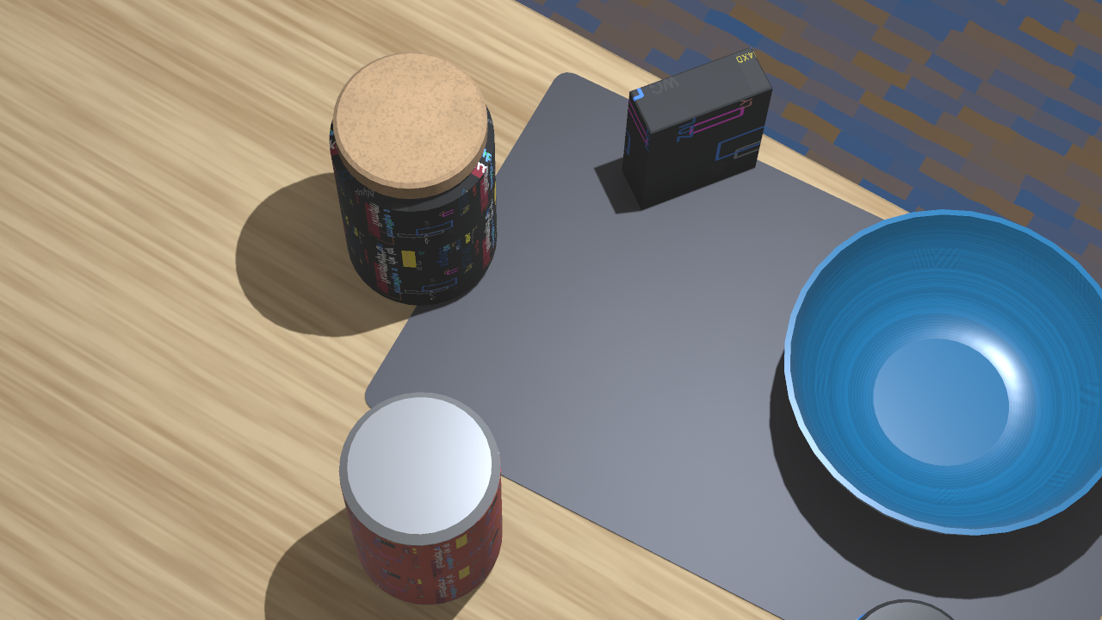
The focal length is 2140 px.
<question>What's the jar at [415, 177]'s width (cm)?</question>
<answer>It measures about 7.6 centimetres.</answer>
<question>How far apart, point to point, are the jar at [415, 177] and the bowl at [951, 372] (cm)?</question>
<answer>It comes to 30.8 centimetres.</answer>
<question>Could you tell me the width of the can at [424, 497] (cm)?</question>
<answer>It measures about 7.0 centimetres.</answer>
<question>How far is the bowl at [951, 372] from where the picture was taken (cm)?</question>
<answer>Depth: 110.9 centimetres.</answer>
